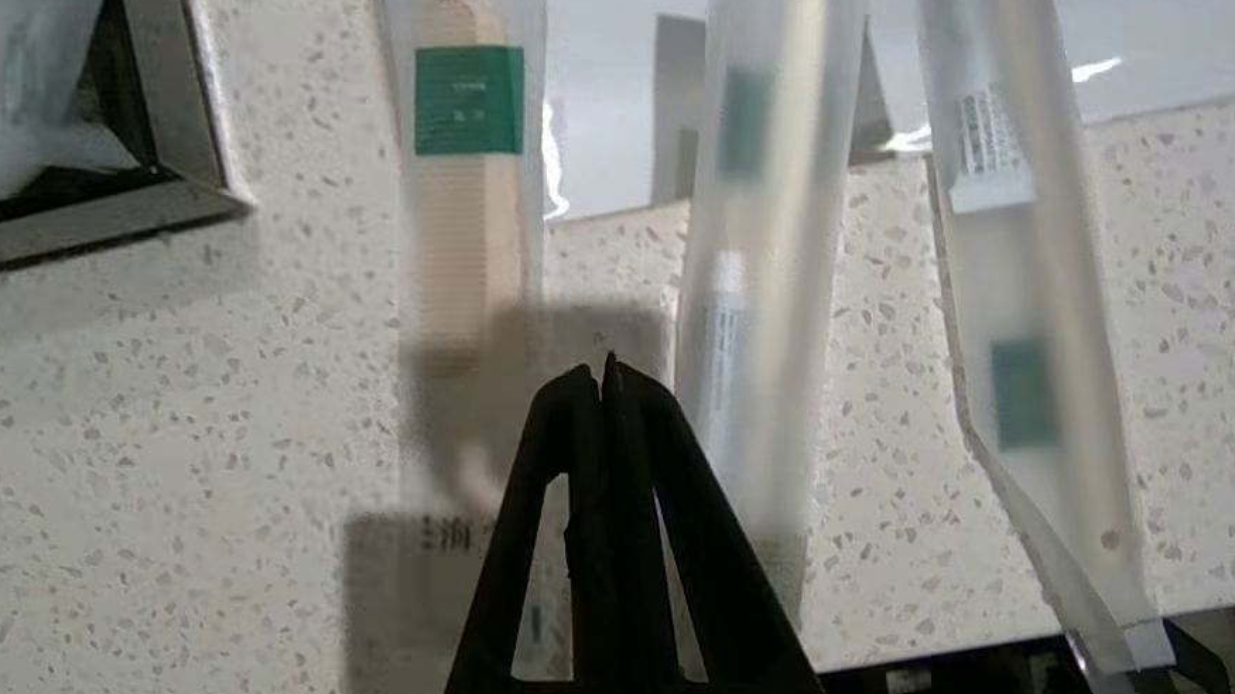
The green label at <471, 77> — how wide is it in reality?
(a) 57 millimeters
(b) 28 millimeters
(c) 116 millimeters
(b) 28 millimeters

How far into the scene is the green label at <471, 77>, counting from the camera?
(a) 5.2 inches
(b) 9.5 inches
(b) 9.5 inches

